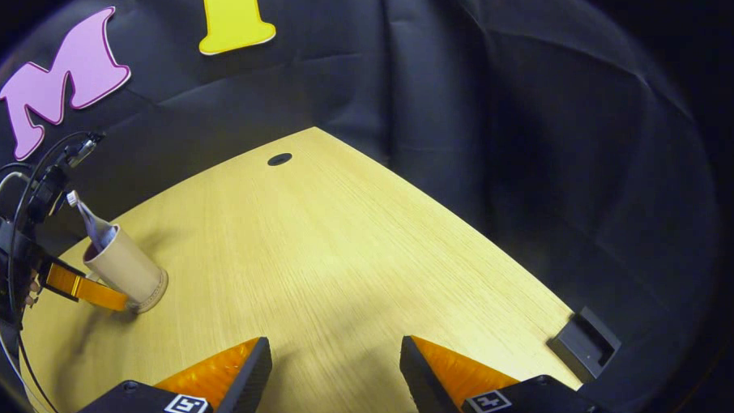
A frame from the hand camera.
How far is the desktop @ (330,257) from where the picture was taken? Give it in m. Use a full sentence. The desktop @ (330,257) is at a depth of 0.278 metres.
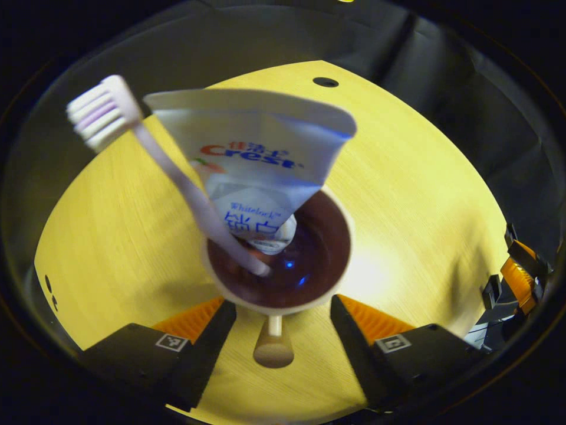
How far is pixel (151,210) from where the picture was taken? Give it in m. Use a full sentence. Pixel (151,210) is at a depth of 0.186 metres.
